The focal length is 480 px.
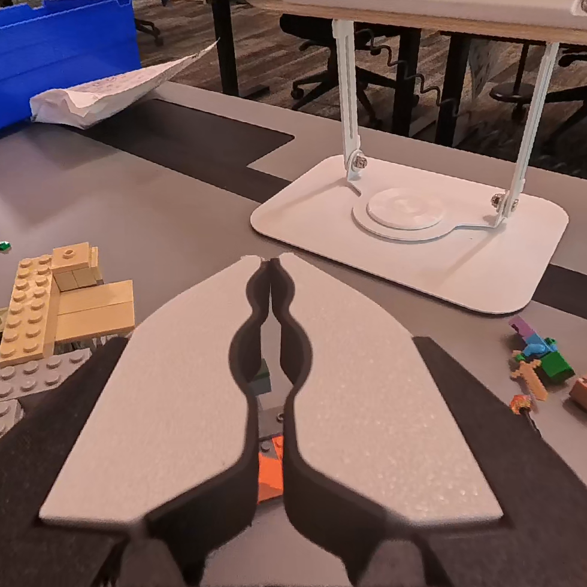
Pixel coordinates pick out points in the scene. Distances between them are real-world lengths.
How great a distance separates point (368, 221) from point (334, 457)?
0.336m

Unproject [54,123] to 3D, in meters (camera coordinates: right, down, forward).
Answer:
(-0.305, -0.216, 0.599)

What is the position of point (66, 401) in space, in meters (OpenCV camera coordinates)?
(-0.038, 0.018, 0.080)

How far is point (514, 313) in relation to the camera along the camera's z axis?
0.319 m

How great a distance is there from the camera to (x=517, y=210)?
0.407 meters

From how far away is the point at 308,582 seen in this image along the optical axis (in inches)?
7.88

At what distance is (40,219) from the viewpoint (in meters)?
0.432

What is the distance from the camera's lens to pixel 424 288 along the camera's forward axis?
1.097ft

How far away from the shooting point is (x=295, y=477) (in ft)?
0.237

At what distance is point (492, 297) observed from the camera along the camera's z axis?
0.326 metres

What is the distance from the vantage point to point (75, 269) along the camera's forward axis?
0.683 ft

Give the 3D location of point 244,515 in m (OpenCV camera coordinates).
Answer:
(-0.008, 0.035, 0.076)

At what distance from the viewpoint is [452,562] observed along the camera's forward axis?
0.060m
